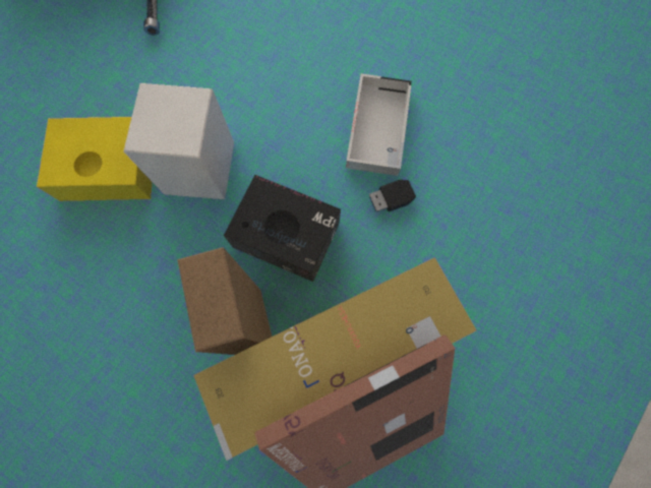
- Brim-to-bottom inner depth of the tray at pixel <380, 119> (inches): 0.4 in
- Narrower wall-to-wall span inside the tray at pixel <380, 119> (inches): 1.4 in
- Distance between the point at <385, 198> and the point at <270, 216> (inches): 3.4 in
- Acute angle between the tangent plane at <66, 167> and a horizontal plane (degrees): 0 degrees
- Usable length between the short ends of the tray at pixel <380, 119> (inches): 2.8 in
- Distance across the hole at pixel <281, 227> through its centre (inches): 0.9 in
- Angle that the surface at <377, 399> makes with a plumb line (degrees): 25 degrees
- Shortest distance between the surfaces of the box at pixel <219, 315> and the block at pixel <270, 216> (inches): 0.8 in
